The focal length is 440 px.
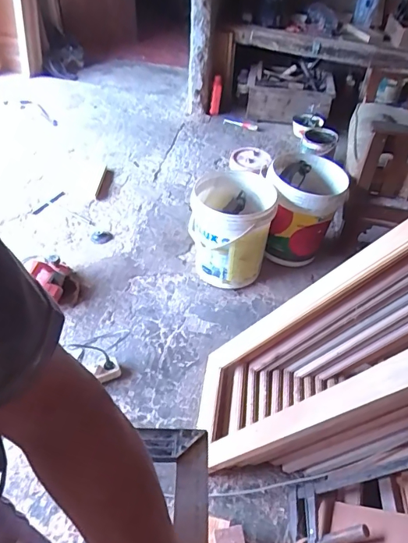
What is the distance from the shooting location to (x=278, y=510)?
3.811ft

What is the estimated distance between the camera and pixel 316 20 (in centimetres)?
243.4

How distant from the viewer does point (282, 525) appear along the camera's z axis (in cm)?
113.8

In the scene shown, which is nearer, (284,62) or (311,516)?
(311,516)

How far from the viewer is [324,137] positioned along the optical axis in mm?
2258

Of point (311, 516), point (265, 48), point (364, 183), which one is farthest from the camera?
point (265, 48)

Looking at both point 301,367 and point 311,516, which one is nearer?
point 311,516

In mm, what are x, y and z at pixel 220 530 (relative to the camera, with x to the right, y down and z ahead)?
(41, 650, 1081)

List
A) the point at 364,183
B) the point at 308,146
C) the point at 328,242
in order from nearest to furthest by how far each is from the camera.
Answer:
the point at 364,183
the point at 328,242
the point at 308,146

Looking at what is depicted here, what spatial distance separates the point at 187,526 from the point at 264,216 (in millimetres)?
1134

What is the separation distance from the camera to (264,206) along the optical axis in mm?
1661

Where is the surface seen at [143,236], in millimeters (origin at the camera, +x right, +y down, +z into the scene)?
(-264, -150, 1904)

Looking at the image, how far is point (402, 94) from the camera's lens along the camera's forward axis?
2110 mm

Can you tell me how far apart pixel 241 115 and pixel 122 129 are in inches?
28.44

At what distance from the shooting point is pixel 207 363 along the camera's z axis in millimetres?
1458

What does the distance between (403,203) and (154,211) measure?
42.05 inches

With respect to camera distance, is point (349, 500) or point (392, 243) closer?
point (392, 243)

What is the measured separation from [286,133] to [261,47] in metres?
0.495

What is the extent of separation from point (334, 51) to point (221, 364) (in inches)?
79.57

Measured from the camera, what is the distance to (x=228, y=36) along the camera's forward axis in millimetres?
2272

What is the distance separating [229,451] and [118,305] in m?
0.738

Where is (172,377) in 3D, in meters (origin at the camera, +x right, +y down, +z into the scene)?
(-0.103, 0.353, 1.443)

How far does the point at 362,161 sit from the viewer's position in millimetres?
1652
